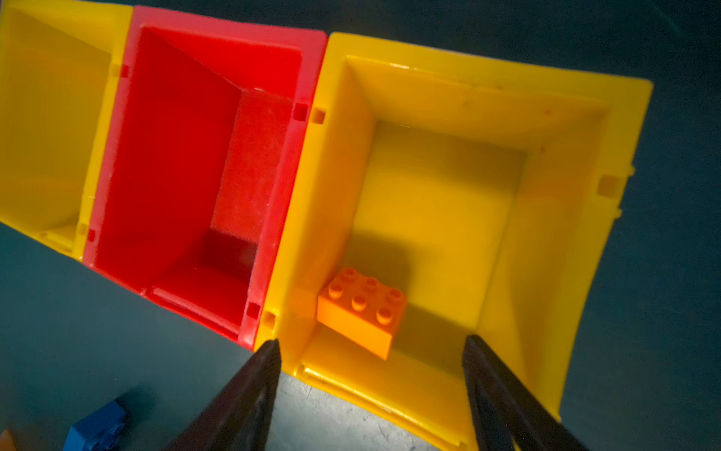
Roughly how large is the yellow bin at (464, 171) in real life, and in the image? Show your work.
Physical span ≈ 16.6 cm
Edges: (403, 427), (491, 59)
Apparent span = √((491 - 403)² + (427 - 59)²) = 378 px
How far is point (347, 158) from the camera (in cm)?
14.0
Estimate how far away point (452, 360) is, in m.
0.164
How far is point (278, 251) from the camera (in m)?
0.115
